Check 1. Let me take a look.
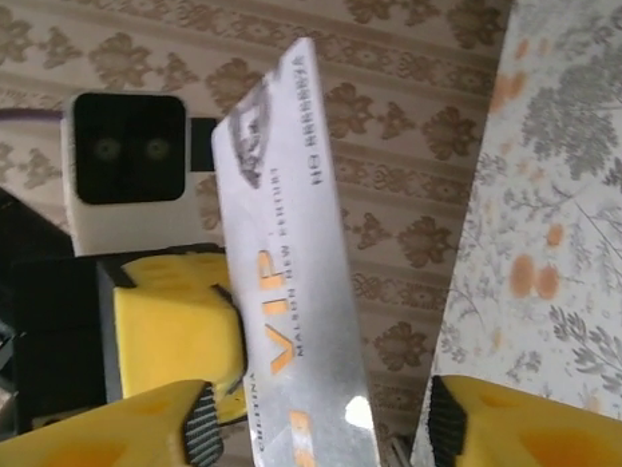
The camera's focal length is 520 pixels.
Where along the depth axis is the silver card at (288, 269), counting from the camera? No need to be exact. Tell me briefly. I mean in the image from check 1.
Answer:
104 mm from the camera.
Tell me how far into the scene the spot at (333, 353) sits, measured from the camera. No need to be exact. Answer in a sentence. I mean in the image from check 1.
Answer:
It's 95 mm away.
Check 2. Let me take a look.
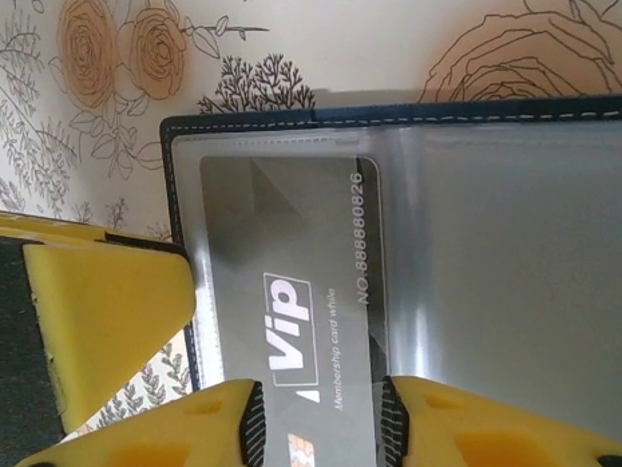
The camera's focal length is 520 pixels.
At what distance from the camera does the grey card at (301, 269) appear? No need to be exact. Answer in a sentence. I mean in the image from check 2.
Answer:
It's roughly 122 mm from the lens.
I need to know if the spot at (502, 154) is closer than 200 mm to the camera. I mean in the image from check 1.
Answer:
no
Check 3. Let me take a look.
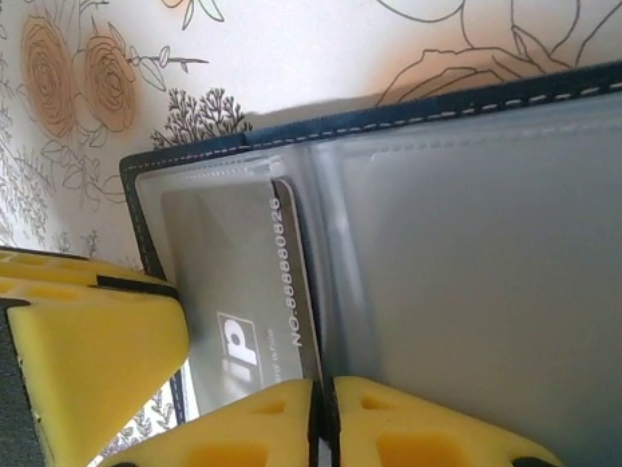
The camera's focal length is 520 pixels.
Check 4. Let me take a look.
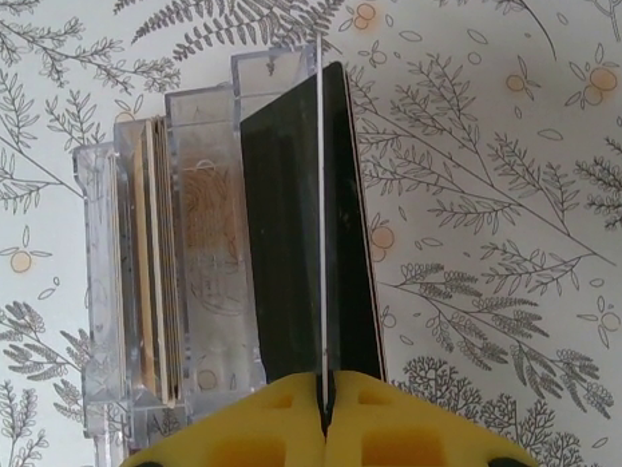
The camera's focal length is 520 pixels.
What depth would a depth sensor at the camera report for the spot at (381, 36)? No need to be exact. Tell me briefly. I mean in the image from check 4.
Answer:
Roughly 244 mm.
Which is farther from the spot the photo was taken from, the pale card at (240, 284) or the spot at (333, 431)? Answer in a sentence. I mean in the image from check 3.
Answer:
The pale card at (240, 284) is further.
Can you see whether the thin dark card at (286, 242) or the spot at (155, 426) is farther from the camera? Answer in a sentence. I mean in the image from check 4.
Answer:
The spot at (155, 426) lies farther out.
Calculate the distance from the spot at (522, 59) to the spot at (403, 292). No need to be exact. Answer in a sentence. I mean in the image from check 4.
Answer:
My estimate is 125 mm.
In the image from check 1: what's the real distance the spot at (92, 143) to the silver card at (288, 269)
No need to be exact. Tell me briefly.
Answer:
Around 117 mm, point to point.
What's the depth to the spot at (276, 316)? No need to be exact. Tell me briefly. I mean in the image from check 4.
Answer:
Estimated at 141 mm.
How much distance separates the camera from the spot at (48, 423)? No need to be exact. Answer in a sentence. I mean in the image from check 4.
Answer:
Its depth is about 227 mm.
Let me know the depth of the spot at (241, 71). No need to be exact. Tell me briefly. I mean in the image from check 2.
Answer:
Estimated at 128 mm.
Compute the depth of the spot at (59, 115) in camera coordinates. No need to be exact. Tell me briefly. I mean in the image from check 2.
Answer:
196 mm or so.
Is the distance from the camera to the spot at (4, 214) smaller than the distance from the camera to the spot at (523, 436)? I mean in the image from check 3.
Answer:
no
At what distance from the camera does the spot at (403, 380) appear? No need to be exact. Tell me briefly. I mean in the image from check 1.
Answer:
701 mm from the camera.
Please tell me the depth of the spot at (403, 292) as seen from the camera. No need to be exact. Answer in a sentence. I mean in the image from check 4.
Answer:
I'd estimate 232 mm.
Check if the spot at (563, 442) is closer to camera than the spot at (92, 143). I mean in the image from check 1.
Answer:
yes
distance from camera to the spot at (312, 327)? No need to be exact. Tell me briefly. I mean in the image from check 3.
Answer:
93 mm.
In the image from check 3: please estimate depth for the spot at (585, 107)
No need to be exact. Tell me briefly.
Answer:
60 mm.
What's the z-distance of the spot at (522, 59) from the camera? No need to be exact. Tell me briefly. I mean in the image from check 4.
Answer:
Looks like 243 mm.
